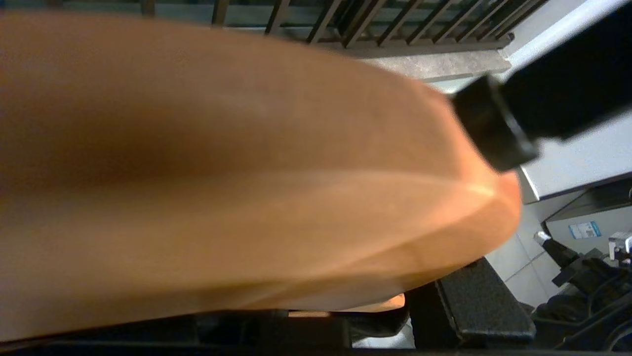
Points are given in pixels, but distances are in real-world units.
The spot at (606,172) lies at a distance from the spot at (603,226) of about 0.22 m.
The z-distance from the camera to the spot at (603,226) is 1.28 m.
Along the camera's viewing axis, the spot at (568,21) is 1.15 m out.
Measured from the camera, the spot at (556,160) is 1.35 m away.
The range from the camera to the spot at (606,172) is 1.24 m.
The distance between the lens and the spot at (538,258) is 1.48 m.
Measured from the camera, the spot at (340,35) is 0.90 m away.
